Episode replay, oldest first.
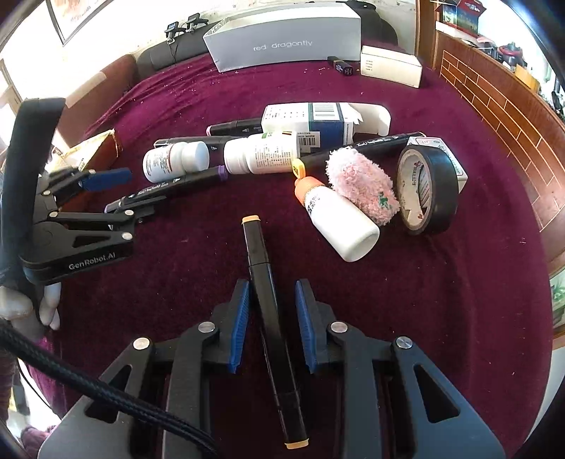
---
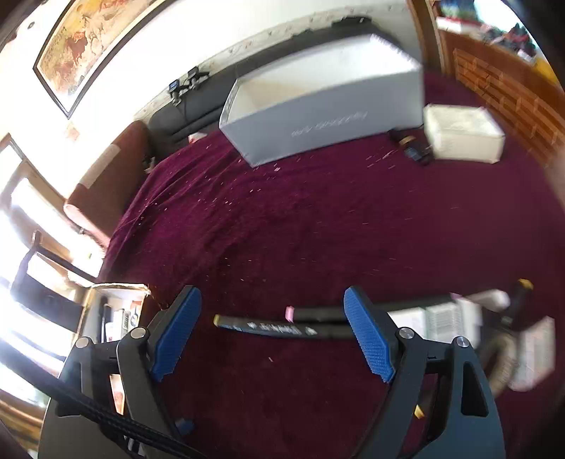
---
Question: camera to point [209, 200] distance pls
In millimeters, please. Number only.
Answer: 349

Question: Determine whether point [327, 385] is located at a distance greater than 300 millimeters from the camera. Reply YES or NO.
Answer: NO

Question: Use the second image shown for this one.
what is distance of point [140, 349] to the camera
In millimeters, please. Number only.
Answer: 61

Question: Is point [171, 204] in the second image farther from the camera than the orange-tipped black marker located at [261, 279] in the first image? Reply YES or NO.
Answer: YES

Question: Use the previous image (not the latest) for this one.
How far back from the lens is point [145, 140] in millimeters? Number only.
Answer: 265

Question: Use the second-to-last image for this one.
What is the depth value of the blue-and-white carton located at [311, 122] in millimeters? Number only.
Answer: 154

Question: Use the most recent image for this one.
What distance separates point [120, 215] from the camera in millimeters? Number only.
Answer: 1210

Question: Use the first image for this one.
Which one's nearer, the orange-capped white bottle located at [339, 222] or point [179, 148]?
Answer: orange-capped white bottle located at [339, 222]

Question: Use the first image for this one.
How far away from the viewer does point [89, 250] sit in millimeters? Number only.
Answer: 95

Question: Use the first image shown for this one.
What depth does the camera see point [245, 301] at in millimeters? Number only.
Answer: 101

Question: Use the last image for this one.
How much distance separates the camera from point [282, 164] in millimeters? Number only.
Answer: 316

